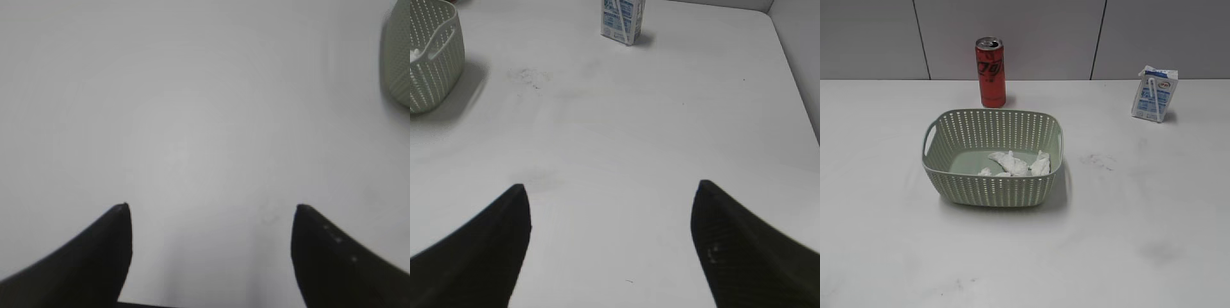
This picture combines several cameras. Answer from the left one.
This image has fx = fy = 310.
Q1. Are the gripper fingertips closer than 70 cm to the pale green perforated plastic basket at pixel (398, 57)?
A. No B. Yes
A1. B.

